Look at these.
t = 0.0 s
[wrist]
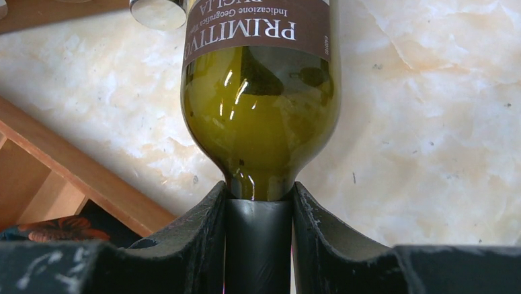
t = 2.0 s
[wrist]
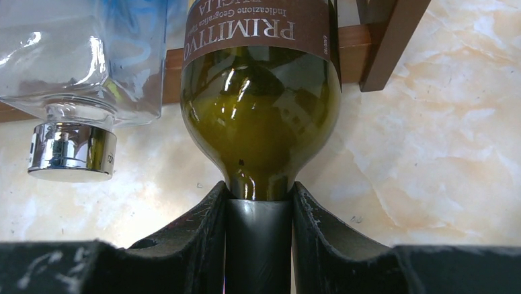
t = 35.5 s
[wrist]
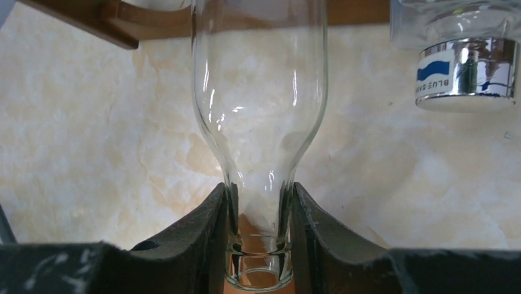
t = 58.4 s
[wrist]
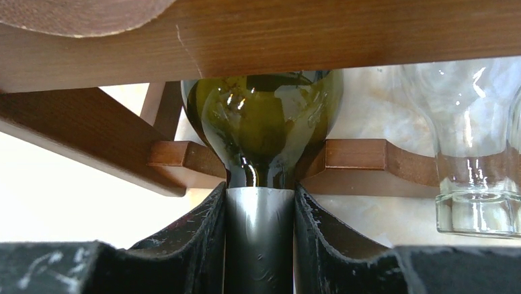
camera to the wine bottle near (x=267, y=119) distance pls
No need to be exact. Around 10 centimeters.
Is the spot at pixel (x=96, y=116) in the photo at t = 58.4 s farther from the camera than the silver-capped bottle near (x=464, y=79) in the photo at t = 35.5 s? Yes.
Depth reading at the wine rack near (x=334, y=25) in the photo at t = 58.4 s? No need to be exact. Around 5 centimeters.
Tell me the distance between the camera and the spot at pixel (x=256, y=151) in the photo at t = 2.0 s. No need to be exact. Around 11 centimeters.
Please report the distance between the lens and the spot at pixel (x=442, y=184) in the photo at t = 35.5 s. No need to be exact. Around 17 centimeters.
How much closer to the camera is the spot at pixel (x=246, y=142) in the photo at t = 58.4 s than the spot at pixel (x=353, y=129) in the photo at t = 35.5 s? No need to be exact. 9 centimeters.
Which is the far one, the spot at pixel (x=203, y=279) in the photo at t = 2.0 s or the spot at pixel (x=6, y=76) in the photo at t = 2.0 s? The spot at pixel (x=6, y=76) in the photo at t = 2.0 s.
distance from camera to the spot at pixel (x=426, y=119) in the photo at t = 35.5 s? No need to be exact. Around 17 centimeters.
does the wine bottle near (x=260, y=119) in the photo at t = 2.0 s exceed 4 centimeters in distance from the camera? Yes.
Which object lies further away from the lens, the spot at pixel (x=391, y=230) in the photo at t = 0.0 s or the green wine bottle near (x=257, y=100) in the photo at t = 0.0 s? The spot at pixel (x=391, y=230) in the photo at t = 0.0 s.
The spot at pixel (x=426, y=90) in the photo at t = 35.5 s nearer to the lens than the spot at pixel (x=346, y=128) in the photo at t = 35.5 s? Yes.
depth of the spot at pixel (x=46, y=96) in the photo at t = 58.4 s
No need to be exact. Around 10 centimeters.
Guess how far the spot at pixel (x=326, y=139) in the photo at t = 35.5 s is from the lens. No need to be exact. Around 20 centimeters.
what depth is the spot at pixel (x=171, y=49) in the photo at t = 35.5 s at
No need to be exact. Around 26 centimeters.
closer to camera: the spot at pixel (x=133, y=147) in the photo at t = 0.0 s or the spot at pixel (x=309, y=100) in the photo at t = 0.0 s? The spot at pixel (x=309, y=100) in the photo at t = 0.0 s.
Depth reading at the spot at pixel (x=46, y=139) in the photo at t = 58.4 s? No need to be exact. Around 11 centimeters.
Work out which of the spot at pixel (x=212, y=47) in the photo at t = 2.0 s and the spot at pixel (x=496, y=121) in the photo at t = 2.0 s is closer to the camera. The spot at pixel (x=212, y=47) in the photo at t = 2.0 s.
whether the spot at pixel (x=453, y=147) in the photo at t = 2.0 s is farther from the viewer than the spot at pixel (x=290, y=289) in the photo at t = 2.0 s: Yes.
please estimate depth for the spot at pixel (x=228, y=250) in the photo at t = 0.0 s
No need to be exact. Around 11 centimeters.
